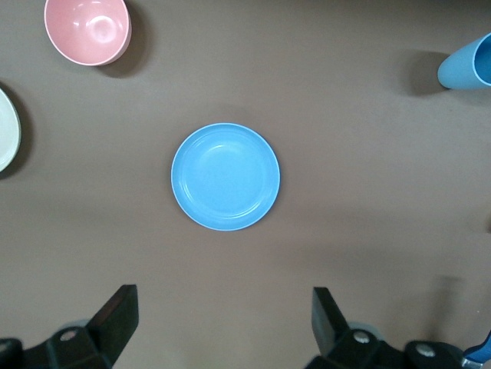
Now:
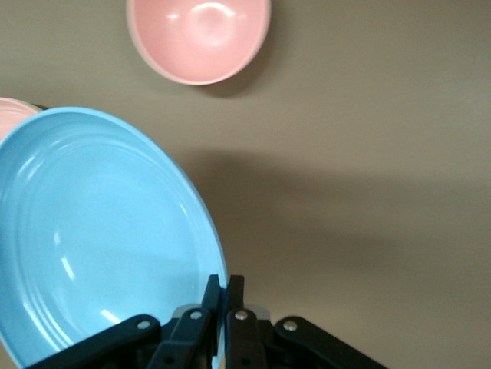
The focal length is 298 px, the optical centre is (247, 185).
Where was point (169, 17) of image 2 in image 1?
[75, 23]
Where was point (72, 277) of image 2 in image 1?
out of view
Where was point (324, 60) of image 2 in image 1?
[176, 55]
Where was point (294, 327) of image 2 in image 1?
on the gripper
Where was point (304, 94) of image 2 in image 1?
[164, 76]
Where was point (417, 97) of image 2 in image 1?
[234, 80]
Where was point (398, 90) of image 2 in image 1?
[222, 75]
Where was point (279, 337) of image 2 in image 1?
on the gripper
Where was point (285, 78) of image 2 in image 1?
[153, 66]
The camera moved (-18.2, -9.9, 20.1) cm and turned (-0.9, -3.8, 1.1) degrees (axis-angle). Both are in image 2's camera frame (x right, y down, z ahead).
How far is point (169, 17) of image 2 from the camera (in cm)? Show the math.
Same point in image 1: (75, 23)
Lens distortion: small
Corrected for the turn = (75, 23) rotated by (0.9, 3.8, -1.1) degrees = (96, 26)
Disparity in x = 96 − 169 = -73 px
Pixels from centre = 96 − 247 = -151 px
Depth = (focal length × move right − pixels from centre × move ahead) ÷ disparity = (298 × (-18.2) − (-151) × 20.1) ÷ (-73) = (-5423.6 − (-3035.1)) ÷ (-73) = -2388.5 ÷ (-73) = 32.7 cm
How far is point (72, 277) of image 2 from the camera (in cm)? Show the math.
Same point in image 1: out of view, so can't triangulate
Estimated depth ≈ 18.2 cm
